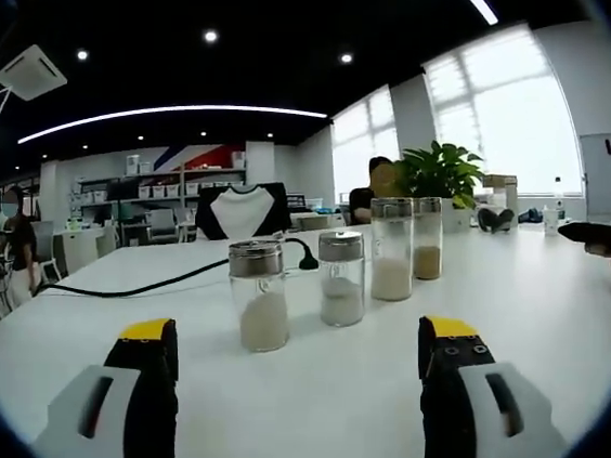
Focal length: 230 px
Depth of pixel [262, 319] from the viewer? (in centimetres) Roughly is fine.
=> 16 centimetres
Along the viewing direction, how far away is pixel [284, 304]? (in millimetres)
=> 176 millimetres
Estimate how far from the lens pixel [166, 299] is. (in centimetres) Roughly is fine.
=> 26 centimetres
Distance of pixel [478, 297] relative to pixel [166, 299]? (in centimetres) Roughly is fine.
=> 41 centimetres
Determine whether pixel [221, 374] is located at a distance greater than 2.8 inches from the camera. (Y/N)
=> Y
